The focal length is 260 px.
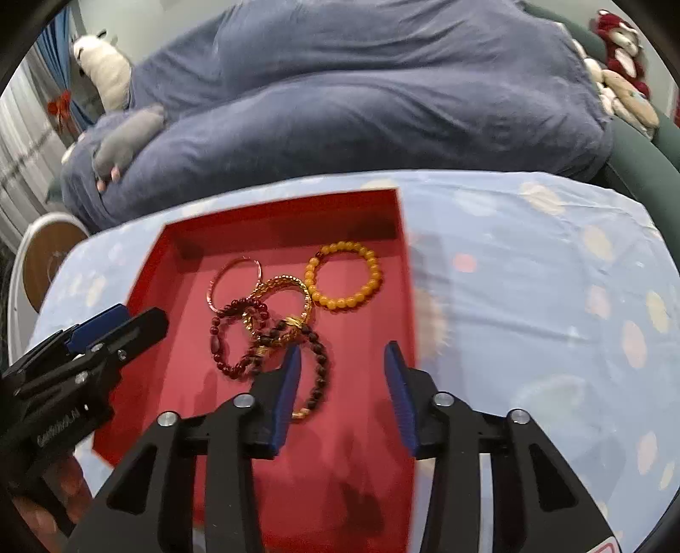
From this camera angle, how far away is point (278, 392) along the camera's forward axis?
8.6cm

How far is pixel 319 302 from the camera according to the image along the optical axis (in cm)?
20.2

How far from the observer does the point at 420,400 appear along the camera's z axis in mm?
80

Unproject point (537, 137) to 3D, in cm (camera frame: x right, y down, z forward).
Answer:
(56.5, -42.9, 50.7)

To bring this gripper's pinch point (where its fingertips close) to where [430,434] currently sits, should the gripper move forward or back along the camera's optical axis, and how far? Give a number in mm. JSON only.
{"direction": "back", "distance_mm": 63}

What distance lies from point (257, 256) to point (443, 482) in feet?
0.773

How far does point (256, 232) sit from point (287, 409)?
18.7cm

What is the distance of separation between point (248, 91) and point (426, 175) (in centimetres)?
99.1

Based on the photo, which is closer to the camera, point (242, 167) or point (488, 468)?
point (488, 468)

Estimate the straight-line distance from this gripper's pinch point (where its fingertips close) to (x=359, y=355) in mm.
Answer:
50

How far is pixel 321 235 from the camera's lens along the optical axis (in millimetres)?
231

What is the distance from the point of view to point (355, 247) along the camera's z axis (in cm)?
22.2

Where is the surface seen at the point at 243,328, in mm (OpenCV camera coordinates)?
(-81, 34, 204)

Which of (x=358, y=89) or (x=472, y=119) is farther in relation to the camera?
(x=358, y=89)

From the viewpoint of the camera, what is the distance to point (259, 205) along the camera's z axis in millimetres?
212

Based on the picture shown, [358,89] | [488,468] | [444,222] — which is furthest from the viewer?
[358,89]

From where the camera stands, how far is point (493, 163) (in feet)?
1.953

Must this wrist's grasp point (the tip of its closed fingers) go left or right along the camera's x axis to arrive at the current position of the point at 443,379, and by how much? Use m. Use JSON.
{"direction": "right", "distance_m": 0.065}

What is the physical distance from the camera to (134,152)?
0.730 meters

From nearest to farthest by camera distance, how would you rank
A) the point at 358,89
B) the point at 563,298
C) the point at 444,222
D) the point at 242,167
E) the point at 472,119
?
the point at 563,298 → the point at 444,222 → the point at 472,119 → the point at 358,89 → the point at 242,167

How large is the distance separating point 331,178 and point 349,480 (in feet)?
0.977

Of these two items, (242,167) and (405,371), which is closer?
(405,371)

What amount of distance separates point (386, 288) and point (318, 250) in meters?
0.072

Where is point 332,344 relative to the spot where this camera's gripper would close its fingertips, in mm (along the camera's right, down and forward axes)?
(-7, 5, 55)

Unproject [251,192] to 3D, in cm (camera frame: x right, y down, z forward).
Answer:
(-11.5, -12.0, 31.1)

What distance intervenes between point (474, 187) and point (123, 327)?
322mm

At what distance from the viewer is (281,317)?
0.668 feet
